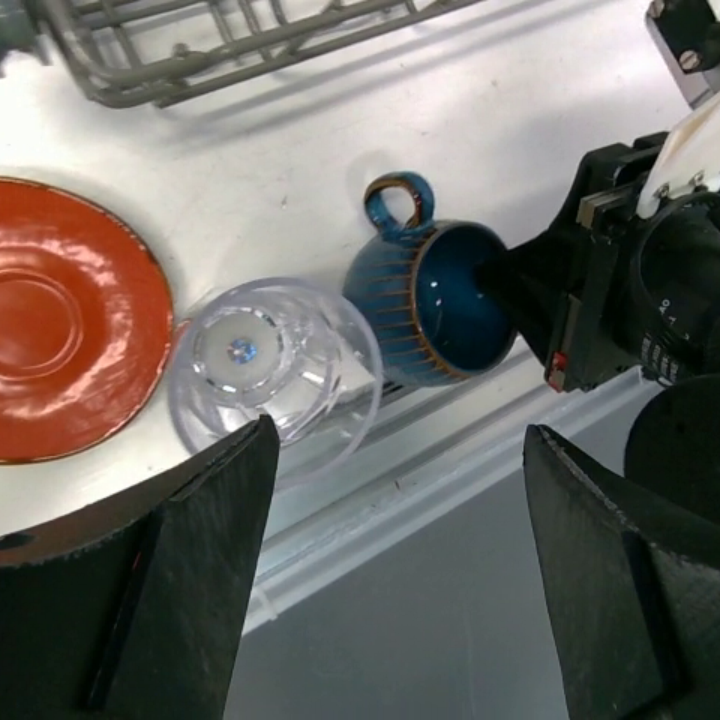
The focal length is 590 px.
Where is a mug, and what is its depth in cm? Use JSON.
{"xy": [413, 306], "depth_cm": 26.2}
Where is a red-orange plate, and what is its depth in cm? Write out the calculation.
Position in the image: (56, 293)
Edge pixels: (58, 191), (58, 456)
Size in pixels = 456 - 191 = 265 px
Actual size ≈ 11.5 cm
Distance = focal length * actual size / size in pixels = 590 * 11.5 / 265 = 25.6 cm
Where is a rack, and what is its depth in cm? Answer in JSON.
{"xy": [105, 41], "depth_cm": 25.0}
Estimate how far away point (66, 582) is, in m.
0.064
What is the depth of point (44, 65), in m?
0.244
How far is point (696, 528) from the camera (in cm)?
8.2
